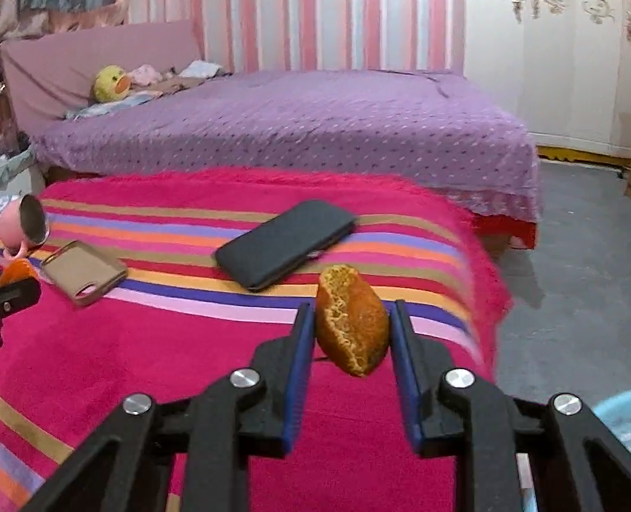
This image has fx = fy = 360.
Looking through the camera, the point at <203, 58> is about 281.8 centimetres away.
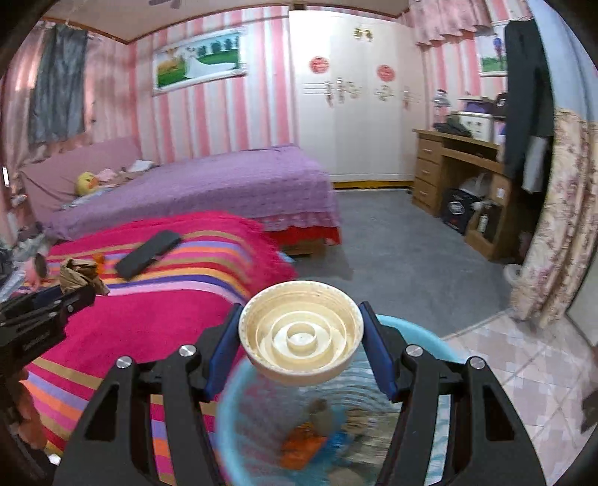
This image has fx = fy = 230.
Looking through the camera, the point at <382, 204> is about 205.1 centimetres away.
